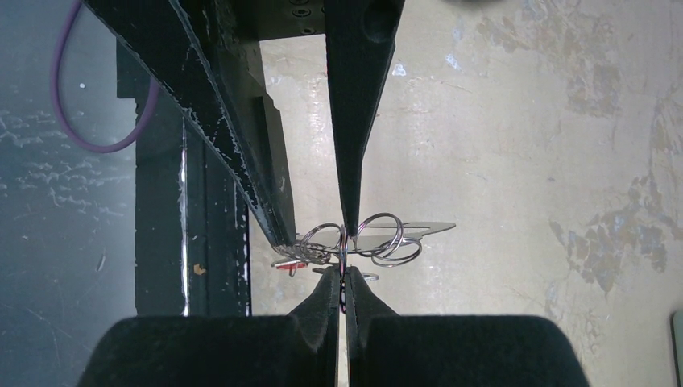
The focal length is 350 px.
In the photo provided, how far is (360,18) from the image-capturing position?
0.077 metres

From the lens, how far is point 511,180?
43.0 centimetres

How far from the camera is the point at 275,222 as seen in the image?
4.85 inches

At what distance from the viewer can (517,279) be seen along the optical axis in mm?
420

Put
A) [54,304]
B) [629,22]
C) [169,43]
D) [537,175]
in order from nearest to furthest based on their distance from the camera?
1. [169,43]
2. [54,304]
3. [537,175]
4. [629,22]

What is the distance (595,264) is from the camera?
438 millimetres

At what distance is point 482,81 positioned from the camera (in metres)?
0.435

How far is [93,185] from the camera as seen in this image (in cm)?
35.4

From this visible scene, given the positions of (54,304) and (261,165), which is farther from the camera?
(54,304)

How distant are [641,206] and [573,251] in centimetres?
11.9

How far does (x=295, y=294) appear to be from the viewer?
15.03 inches

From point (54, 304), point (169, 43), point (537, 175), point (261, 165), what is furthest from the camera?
point (537, 175)

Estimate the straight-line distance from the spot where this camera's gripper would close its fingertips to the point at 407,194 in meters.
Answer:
0.271

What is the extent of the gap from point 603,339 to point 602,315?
1.16 inches

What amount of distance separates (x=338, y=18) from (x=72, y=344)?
41.8 cm

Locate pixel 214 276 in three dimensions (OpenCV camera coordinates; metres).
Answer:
(-0.140, 0.082, 0.366)

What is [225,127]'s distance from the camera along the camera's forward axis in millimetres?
95

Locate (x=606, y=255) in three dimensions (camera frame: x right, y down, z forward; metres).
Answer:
(0.330, 0.074, 0.441)

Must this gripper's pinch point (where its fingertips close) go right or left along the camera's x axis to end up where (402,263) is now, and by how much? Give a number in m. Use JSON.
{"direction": "right", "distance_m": 0.062}

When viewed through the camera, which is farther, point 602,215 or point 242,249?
point 602,215

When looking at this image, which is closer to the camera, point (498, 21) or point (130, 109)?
point (130, 109)

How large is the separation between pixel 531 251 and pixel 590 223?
0.091 meters

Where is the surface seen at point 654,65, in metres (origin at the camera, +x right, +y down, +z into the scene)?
(0.422, -0.182, 0.477)

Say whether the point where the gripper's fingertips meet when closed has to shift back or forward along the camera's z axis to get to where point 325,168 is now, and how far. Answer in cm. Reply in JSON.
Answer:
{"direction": "forward", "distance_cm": 24.9}

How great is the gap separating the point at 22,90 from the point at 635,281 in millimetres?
739

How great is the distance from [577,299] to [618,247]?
89mm

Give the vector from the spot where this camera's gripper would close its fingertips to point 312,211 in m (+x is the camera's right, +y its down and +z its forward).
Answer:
(-0.038, -0.011, 0.242)
